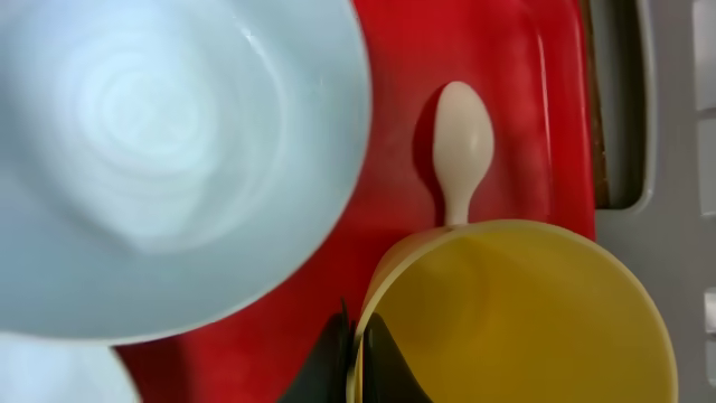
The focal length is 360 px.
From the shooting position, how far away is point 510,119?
0.604ft

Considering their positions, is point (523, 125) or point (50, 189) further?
point (523, 125)

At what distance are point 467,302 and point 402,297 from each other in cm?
2.5

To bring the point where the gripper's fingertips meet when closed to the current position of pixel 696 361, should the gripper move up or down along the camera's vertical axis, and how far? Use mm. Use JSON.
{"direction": "down", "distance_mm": 52}

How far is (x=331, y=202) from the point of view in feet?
0.331

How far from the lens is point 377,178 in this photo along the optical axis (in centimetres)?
15.7

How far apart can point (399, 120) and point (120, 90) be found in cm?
10.4

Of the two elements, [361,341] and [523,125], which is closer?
[361,341]

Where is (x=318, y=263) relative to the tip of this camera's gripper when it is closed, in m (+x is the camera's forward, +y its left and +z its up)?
(0.055, 0.016, 0.009)

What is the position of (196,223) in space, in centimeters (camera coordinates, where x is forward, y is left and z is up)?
(12.7, 5.7, -0.7)

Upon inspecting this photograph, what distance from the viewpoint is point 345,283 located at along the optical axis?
156mm

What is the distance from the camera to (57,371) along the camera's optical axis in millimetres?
113

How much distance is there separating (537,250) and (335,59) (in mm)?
80

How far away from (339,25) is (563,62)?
0.464 feet

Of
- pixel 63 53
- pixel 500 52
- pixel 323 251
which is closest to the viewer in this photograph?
pixel 63 53

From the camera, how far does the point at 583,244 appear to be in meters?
0.089

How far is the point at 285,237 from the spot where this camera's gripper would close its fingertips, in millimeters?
33

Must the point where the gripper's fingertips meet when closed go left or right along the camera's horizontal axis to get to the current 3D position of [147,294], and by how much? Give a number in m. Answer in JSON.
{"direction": "left", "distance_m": 0.056}

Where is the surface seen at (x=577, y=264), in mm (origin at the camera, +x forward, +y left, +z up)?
(96, -58, -16)

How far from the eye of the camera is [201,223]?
0.127m

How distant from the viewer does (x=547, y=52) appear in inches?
7.33

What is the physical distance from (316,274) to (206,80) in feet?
0.277

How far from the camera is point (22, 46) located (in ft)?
0.342

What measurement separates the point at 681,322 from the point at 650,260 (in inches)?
1.43

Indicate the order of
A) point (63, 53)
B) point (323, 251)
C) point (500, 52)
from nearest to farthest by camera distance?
point (63, 53), point (323, 251), point (500, 52)

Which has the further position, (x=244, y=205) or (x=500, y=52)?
(x=500, y=52)

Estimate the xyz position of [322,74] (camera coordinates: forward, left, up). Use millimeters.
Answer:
(111, 11, 39)
